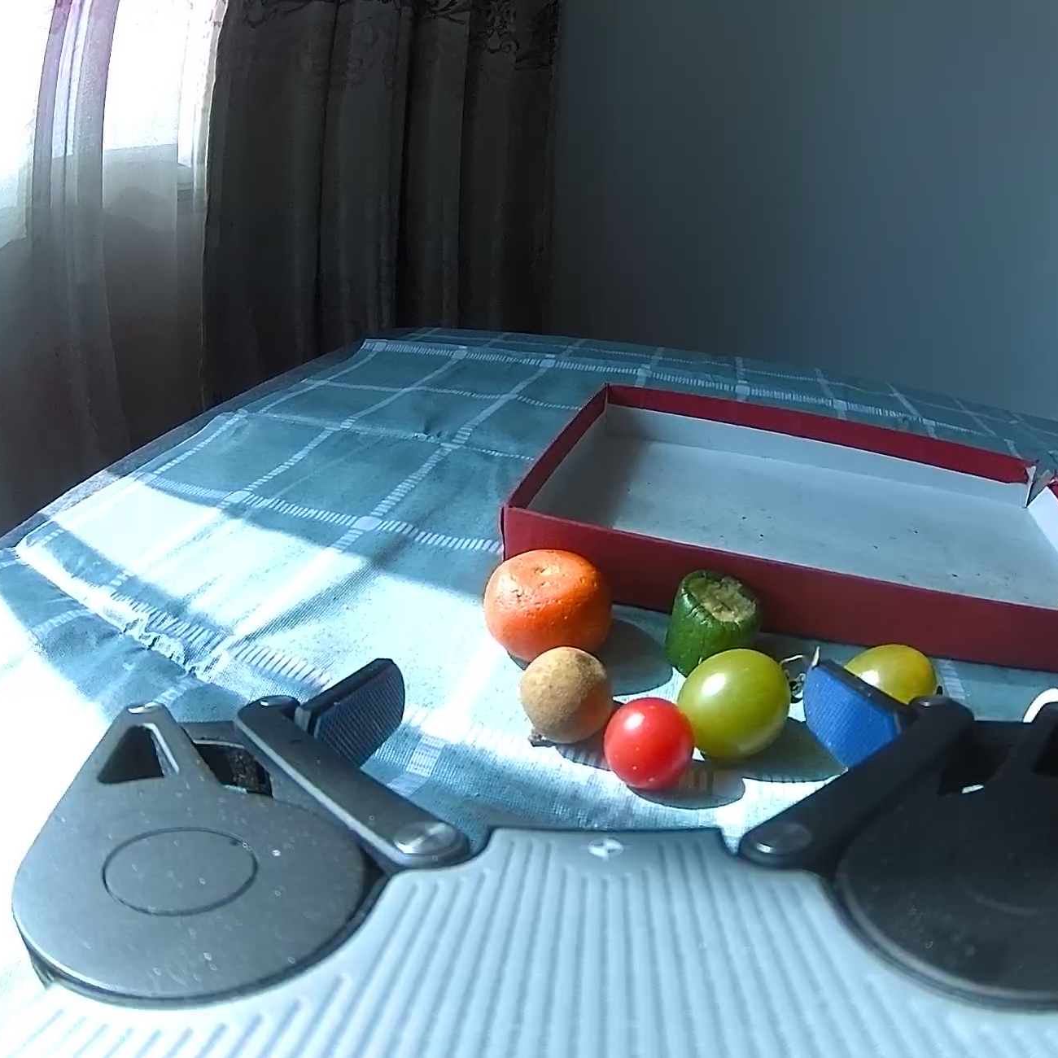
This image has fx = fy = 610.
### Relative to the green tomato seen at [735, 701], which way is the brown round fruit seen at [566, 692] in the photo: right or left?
Left.

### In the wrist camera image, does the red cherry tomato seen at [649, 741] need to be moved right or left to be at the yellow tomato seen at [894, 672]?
Right.

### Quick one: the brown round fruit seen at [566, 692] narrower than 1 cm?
No.

